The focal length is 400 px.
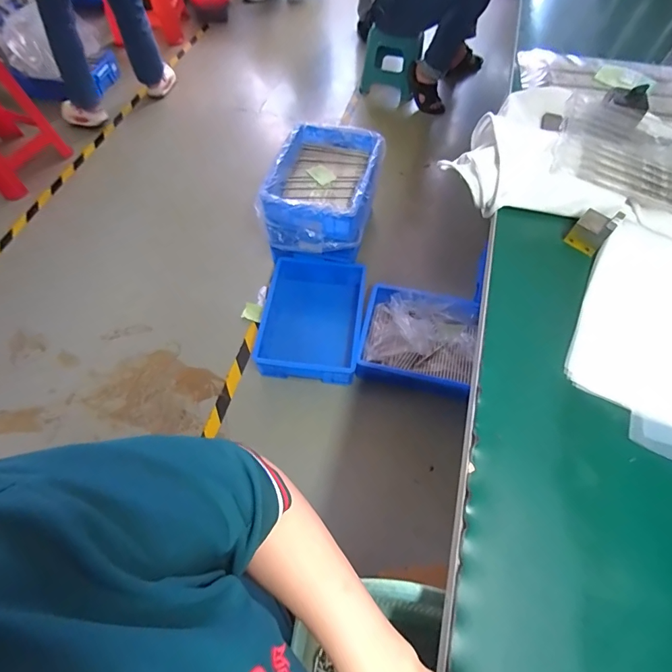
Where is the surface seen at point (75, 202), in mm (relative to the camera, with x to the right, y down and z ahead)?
(-1004, -517, 1554)

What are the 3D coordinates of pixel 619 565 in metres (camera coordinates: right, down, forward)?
(0.263, 0.213, 0.374)

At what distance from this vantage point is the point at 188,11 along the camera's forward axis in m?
2.063

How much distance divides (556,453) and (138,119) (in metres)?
2.042

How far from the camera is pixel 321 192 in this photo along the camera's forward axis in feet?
4.341

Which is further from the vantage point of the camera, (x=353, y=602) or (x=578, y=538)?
(x=578, y=538)

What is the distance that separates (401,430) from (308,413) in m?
0.277

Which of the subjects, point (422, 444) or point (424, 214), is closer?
point (422, 444)

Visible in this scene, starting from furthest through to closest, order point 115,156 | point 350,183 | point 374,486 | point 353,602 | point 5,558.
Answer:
1. point 115,156
2. point 350,183
3. point 374,486
4. point 353,602
5. point 5,558

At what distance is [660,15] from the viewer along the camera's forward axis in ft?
3.613

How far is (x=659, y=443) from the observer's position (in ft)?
1.354

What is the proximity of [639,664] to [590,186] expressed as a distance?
537 millimetres

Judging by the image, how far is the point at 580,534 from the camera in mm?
384

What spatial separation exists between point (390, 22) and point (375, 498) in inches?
69.73

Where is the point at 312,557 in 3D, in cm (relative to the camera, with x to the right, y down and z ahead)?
(-1.8, 17.0, 30.9)

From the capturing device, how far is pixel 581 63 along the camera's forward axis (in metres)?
0.724

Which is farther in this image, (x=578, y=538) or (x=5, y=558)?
(x=578, y=538)

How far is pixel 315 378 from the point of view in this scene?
1.220 meters

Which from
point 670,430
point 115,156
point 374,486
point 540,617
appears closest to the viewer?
point 540,617

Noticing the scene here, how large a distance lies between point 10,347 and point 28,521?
1.411 meters

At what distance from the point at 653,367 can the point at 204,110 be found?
2.008m

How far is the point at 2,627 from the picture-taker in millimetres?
132

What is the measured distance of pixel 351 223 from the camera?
1238 mm
